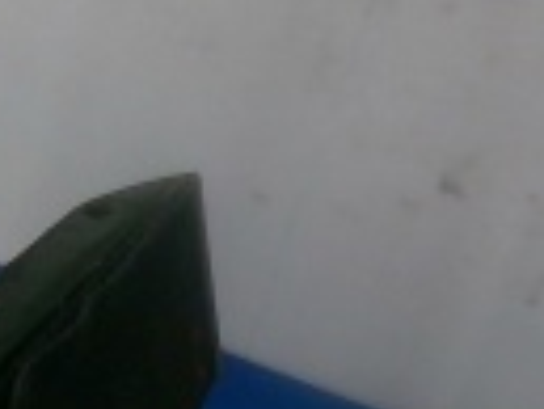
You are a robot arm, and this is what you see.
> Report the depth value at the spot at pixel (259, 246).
29.2 cm
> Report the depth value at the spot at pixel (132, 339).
8.3 cm
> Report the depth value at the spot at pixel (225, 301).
30.0 cm
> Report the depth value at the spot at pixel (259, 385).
28.9 cm
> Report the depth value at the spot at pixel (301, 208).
28.4 cm
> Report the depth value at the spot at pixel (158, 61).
28.9 cm
